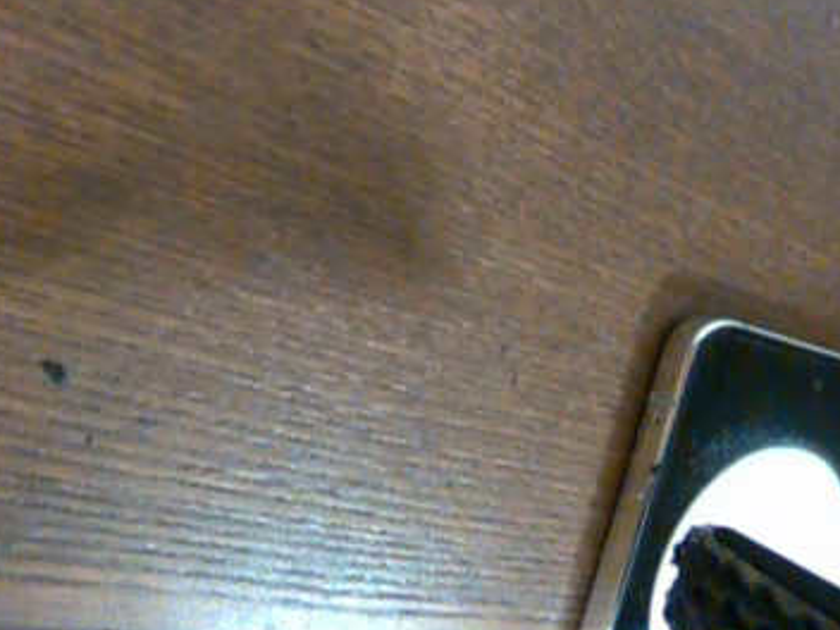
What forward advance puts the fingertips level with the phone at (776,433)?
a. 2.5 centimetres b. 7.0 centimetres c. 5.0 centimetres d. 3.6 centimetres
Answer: c.
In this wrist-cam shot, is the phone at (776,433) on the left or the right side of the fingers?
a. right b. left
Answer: a.
